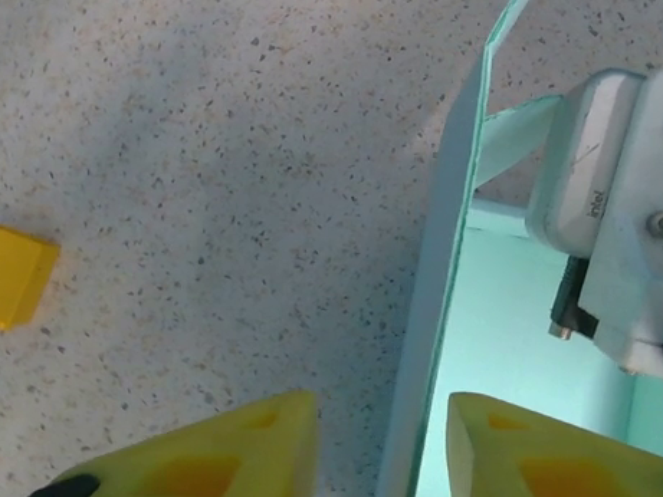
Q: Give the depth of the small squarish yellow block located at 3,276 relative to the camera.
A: The camera is 26.2 cm from the small squarish yellow block located at 3,276.
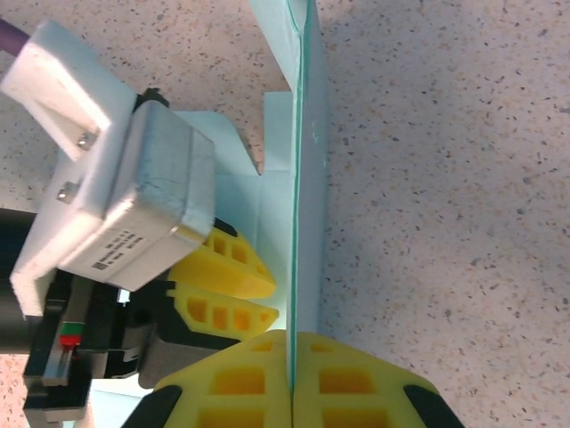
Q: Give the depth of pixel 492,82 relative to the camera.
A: The camera is 19.7 cm from pixel 492,82.
